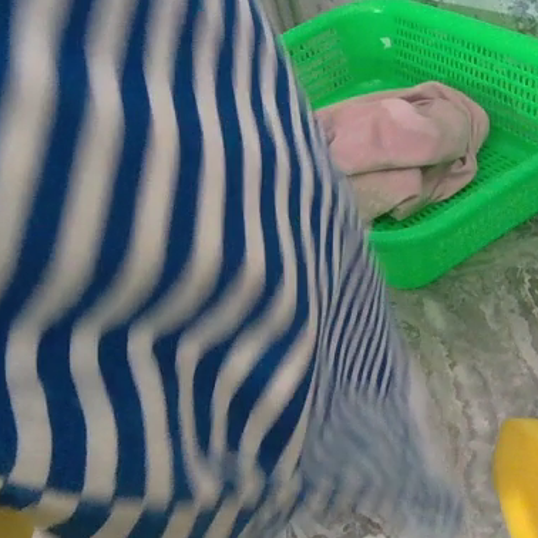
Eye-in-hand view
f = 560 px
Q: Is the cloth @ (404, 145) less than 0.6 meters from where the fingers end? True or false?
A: true
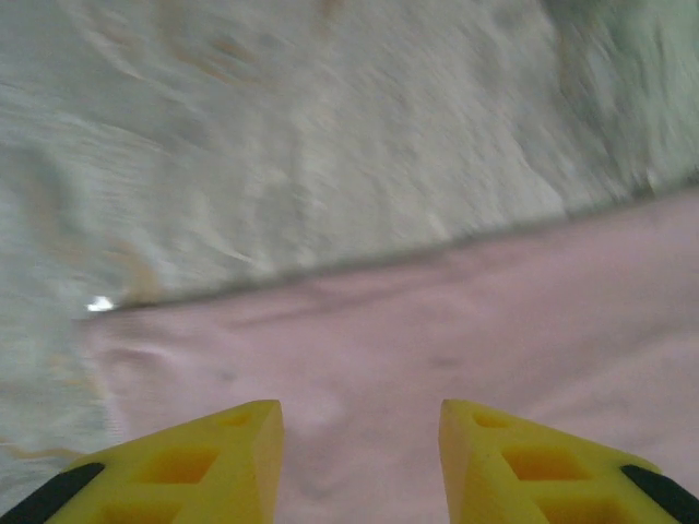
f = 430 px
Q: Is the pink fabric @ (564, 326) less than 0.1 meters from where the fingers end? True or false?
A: false
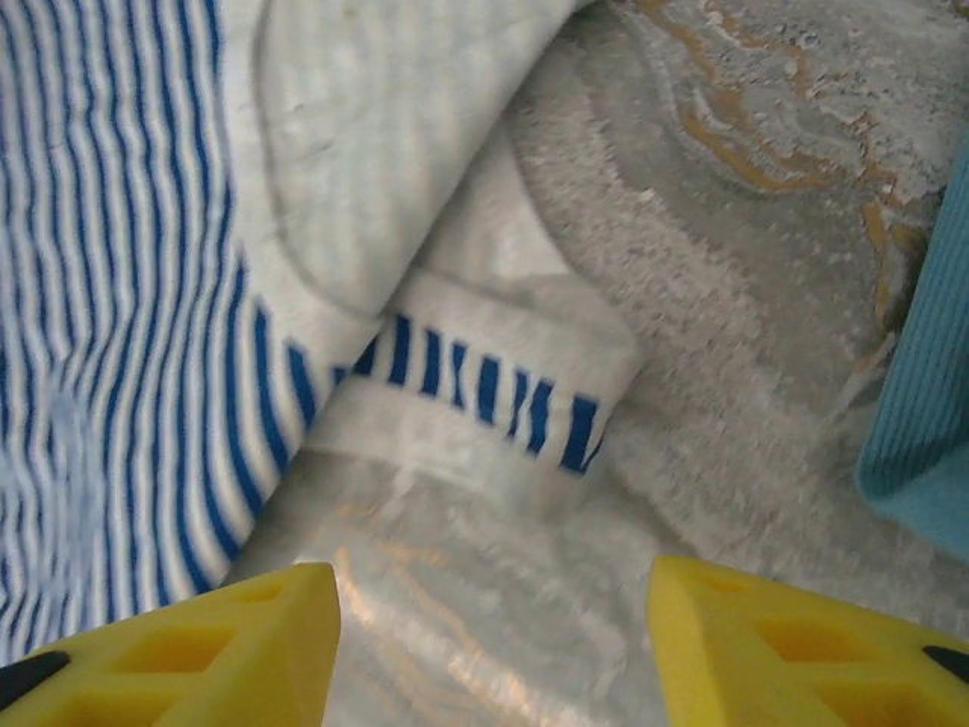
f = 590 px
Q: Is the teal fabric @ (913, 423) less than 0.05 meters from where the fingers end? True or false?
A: false
